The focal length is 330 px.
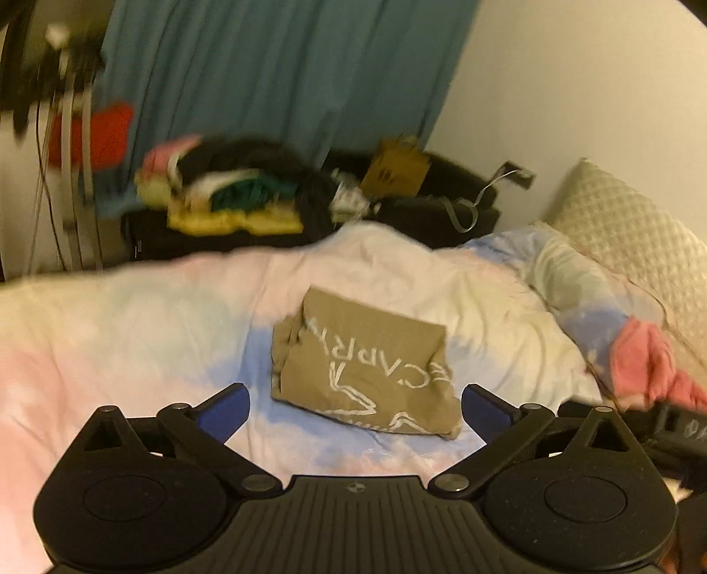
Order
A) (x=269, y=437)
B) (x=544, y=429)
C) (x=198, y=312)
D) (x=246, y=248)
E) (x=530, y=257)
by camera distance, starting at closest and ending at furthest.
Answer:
(x=544, y=429) → (x=269, y=437) → (x=198, y=312) → (x=530, y=257) → (x=246, y=248)

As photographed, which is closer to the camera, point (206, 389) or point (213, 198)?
point (206, 389)

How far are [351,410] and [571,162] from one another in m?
1.374

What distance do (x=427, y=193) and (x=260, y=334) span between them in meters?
1.331

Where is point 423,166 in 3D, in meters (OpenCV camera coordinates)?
(0.326, -0.679, 1.459)

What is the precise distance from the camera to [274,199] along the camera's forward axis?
1118 millimetres

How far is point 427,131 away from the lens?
5.522 feet

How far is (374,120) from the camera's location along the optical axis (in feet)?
5.043

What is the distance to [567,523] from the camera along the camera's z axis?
40 millimetres

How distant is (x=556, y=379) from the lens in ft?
1.838

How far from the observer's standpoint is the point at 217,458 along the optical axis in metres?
0.067

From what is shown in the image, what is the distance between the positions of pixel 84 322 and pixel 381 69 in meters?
1.642

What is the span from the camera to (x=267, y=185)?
106.5cm

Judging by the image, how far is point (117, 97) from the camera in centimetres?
82.3

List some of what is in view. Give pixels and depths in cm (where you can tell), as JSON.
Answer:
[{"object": "pastel duvet", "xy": [133, 345], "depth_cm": 36.2}, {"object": "pink cloth", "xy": [645, 362]}, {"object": "quilted pillow", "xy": [628, 239], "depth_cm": 87.8}, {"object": "tan T-shirt", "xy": [363, 362], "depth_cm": 40.9}, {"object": "teal curtain", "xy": [265, 75], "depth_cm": 111.6}]

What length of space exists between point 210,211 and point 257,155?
0.818ft

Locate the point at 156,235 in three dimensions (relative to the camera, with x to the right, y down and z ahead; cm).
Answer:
(-60.8, -21.9, 85.1)
